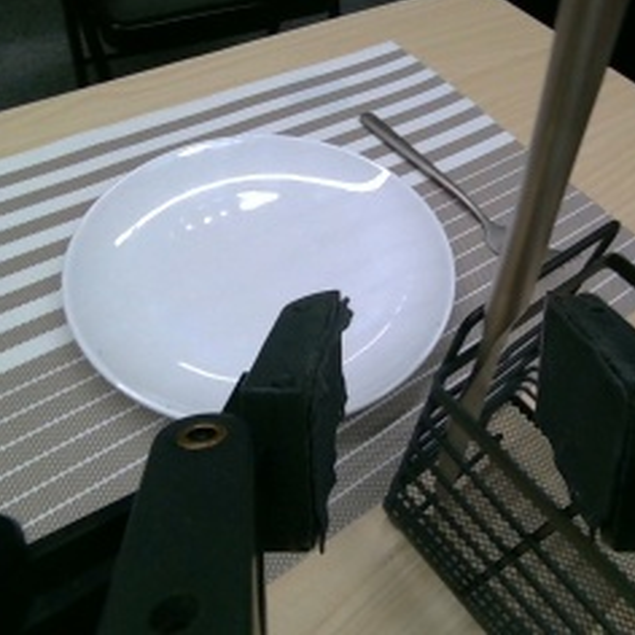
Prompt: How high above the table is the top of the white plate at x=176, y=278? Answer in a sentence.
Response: Its top is 0.018 m up.

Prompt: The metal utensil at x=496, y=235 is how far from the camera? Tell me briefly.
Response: 0.364 m, roughly.

